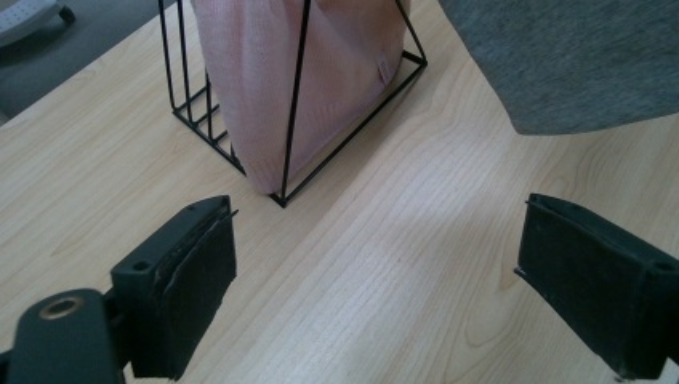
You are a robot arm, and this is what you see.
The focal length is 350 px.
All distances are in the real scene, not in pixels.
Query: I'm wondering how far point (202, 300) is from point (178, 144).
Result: Roughly 275 mm in a straight line.
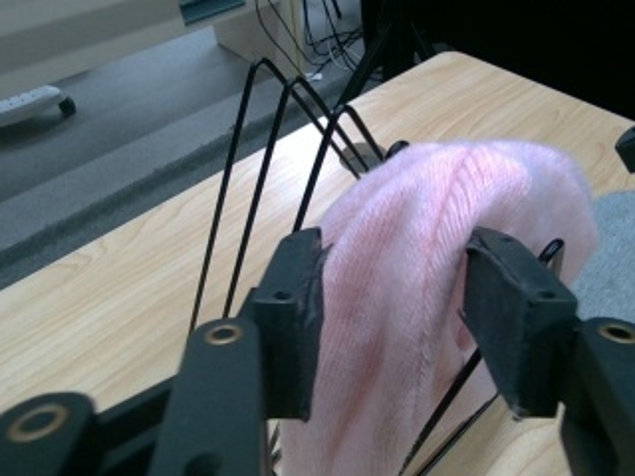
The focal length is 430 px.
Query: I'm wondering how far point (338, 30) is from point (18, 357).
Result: Roughly 1968 mm in a straight line.
